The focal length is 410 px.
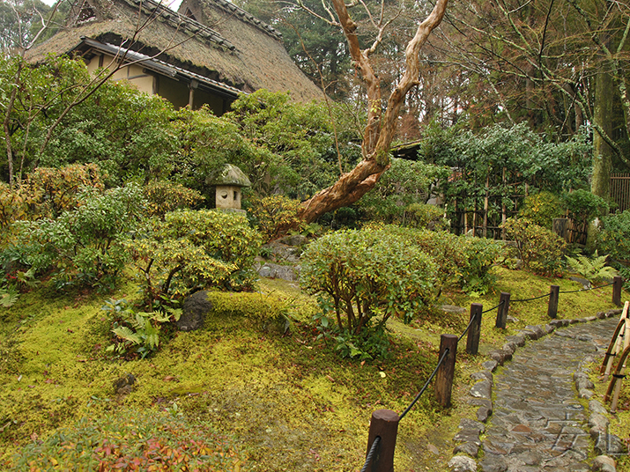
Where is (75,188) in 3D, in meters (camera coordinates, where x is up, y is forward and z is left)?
(0.69, 5.75, 3.42)

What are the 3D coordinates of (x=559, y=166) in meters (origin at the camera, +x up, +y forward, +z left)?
(1.87, 11.20, -6.62)

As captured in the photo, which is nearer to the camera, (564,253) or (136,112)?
(136,112)

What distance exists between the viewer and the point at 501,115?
18.0 m

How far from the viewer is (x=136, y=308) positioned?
4351mm

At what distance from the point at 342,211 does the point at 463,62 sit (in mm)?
6713

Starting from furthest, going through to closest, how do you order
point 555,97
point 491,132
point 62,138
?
point 555,97 → point 491,132 → point 62,138

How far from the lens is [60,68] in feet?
25.8

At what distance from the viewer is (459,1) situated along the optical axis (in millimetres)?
13590

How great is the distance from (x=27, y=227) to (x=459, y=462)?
197 inches

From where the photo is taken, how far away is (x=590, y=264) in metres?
10.2

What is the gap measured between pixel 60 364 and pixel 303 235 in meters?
6.61

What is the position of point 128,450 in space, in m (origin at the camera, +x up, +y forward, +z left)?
(-1.10, 2.07, 0.96)

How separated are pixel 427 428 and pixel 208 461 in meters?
2.13

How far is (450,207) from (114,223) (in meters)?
10.5

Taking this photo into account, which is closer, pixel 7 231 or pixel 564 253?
pixel 7 231

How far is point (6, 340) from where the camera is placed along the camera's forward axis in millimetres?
4161

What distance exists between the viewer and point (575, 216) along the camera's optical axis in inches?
453

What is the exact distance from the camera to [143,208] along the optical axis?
18.1 feet

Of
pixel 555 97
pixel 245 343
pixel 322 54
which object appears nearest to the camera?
pixel 245 343

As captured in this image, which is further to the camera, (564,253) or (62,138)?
(564,253)

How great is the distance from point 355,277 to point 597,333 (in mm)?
5436

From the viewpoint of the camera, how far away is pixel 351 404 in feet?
11.9
